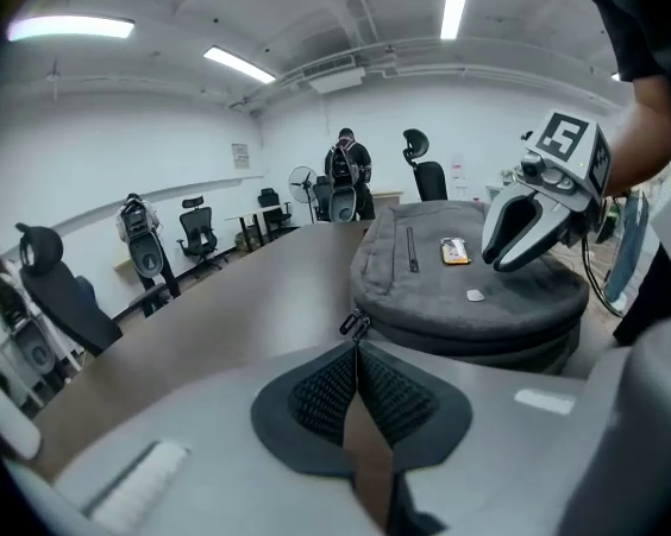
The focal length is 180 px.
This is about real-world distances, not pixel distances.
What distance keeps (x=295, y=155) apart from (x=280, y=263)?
13.005 feet

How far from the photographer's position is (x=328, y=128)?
2.991 m

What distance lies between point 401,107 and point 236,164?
11.196 feet

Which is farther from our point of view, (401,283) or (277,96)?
(277,96)

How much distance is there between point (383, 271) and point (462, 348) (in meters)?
0.142

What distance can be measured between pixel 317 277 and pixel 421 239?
0.718 ft

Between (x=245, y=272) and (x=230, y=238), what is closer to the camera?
(x=245, y=272)

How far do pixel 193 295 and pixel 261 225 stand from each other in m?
3.535

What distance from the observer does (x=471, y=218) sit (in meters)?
0.327

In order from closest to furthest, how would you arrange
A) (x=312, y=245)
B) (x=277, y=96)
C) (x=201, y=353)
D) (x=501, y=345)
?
(x=501, y=345)
(x=201, y=353)
(x=312, y=245)
(x=277, y=96)

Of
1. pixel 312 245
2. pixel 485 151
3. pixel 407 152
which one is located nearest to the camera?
pixel 312 245

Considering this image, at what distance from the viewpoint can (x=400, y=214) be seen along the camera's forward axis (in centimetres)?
42.3

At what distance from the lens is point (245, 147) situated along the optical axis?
3292 millimetres

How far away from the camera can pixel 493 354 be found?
10.3cm

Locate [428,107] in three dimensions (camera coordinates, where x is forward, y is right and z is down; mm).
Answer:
(2153, 1556, -2768)

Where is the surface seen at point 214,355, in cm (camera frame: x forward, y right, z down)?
(20.1, -15.6, 11.4)

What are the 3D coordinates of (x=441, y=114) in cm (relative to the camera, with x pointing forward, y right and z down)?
(212.8, 177.7, -262.9)

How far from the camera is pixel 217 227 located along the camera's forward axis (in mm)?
3075

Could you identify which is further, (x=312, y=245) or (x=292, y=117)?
(x=292, y=117)

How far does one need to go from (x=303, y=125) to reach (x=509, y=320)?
14.270ft

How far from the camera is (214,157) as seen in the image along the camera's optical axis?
8.952 ft

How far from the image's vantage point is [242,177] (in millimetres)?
3390

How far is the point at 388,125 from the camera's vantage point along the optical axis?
2.571 metres
